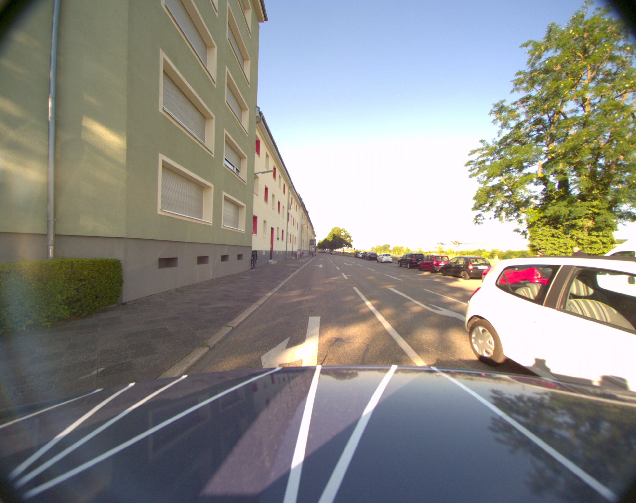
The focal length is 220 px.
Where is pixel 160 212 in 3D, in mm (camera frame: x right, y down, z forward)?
(-4949, -1302, 6963)

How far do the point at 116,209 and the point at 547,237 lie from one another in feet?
71.3

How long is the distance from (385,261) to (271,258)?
18.9 meters

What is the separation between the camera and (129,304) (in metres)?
5.63

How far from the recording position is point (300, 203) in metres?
41.7

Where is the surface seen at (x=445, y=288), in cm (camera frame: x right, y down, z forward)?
(595, 164, 1054)

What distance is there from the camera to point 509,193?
1874cm

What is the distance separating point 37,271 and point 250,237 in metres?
10.7

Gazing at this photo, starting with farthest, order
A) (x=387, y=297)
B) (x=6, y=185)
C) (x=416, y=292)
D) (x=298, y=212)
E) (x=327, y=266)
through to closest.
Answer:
(x=298, y=212), (x=327, y=266), (x=416, y=292), (x=387, y=297), (x=6, y=185)

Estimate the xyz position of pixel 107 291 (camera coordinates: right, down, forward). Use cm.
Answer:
(-452, 80, 476)

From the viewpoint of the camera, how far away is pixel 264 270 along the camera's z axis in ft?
52.5

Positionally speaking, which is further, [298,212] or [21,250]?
[298,212]

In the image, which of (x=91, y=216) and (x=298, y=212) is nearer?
(x=91, y=216)

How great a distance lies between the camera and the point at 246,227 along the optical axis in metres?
13.7

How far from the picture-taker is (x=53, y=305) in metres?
3.82

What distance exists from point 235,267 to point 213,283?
261cm

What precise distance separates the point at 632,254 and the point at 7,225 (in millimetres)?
14769

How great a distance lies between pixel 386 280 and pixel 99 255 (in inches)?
458

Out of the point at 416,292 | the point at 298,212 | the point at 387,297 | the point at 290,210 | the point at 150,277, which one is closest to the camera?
the point at 150,277

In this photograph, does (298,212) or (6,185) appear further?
(298,212)

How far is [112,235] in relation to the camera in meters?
5.16

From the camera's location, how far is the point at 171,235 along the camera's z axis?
22.9 ft

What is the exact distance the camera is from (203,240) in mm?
8836
